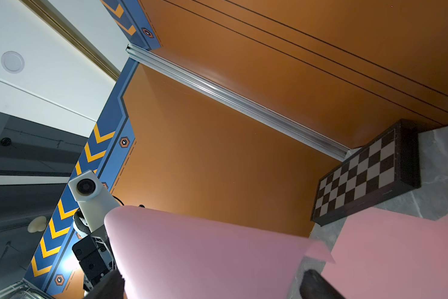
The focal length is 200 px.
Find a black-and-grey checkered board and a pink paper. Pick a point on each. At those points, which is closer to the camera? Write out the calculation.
Black-and-grey checkered board: pixel (366, 173), depth ≈ 49.1 cm
Pink paper: pixel (403, 271), depth ≈ 34.5 cm
Depths: 34.5 < 49.1
Closer to the camera: pink paper
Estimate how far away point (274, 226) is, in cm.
77.3
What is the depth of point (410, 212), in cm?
38.0
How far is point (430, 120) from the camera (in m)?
0.422
